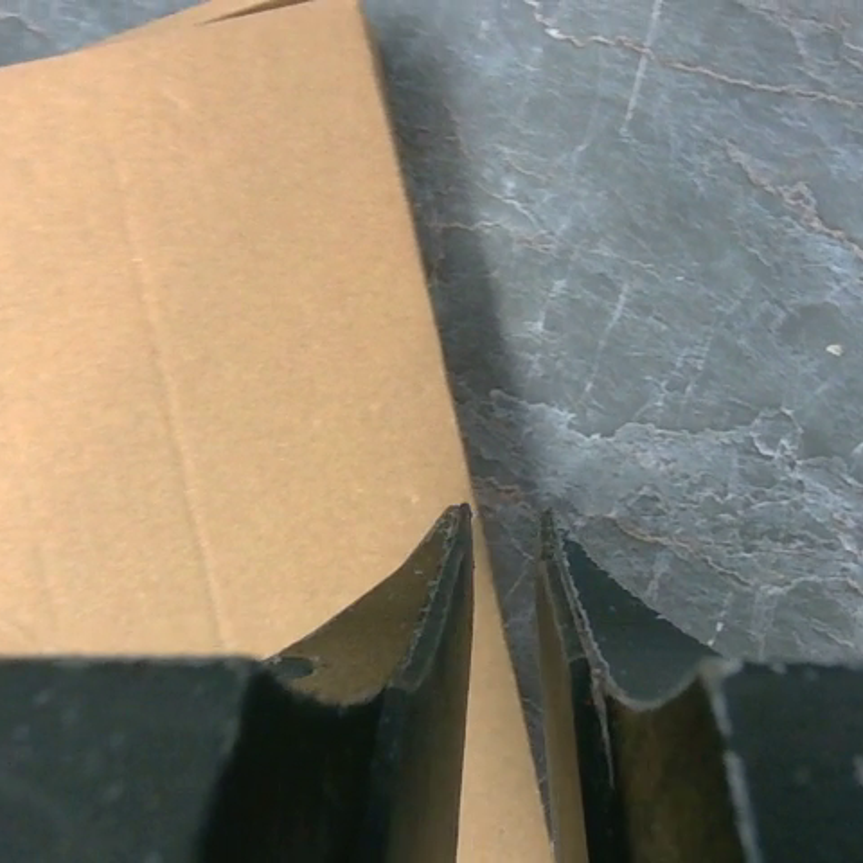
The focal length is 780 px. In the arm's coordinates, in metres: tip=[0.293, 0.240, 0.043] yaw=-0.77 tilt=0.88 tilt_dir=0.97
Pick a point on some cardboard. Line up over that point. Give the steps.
Cardboard: at (108, 448)
Going straight down, the gripper lands at: (533, 502)
Error right in the picture ≈ -0.083 m
Error up in the picture ≈ 0.013 m
Picture right, in the arm's axes = (cos(yaw), sin(yaw)) = (cos(-0.77), sin(-0.77)) = (0.718, -0.696)
Picture up, in the arm's axes = (-sin(yaw), cos(yaw)) = (0.696, 0.718)
Move = error right × picture right + error up × picture up = -0.083 × (0.718, -0.696) + 0.013 × (0.696, 0.718) = (-0.051, 0.067) m
Goal = tip + move = (0.293, 0.240) + (-0.051, 0.067) = (0.242, 0.307) m
Length of the move = √((-0.051)² + 0.067²) = 0.084 m
Lined up to begin with (within 0.02 m)? 0.084 ≥ 0.02, so no
